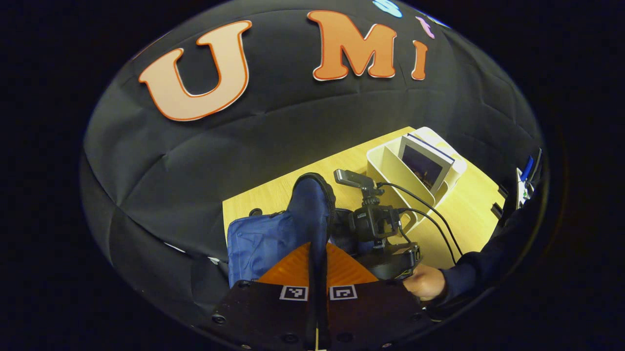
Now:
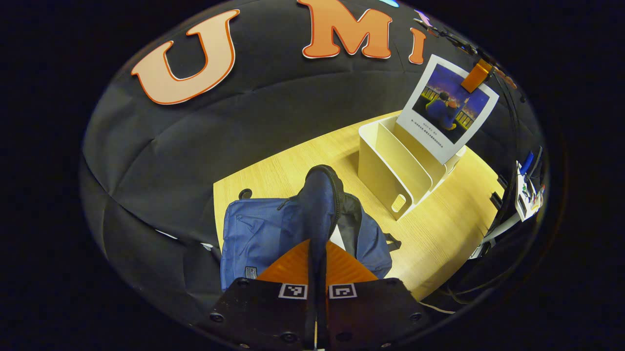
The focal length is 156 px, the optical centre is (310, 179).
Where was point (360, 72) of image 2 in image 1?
[366, 93]
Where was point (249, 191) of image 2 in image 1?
[259, 210]
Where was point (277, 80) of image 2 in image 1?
[288, 103]
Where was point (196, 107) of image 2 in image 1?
[208, 125]
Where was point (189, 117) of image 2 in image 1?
[202, 135]
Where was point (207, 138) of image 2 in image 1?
[219, 157]
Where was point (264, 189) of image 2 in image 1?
[274, 209]
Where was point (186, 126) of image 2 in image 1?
[198, 144]
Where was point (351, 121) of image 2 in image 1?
[357, 142]
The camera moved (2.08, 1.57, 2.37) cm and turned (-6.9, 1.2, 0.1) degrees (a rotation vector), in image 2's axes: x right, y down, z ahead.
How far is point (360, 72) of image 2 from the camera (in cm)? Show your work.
Match in image 1: (366, 93)
Lens distortion: too large to triangulate
Depth ≈ 41.4 cm
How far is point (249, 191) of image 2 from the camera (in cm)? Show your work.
Match in image 1: (259, 210)
Lens distortion: small
Corrected for the turn = (259, 210) rotated by (6.9, -1.2, -0.1) degrees = (256, 191)
Parallax in x = 256 - 249 = 7 px, too small to triangulate
Depth ≈ 57.9 cm
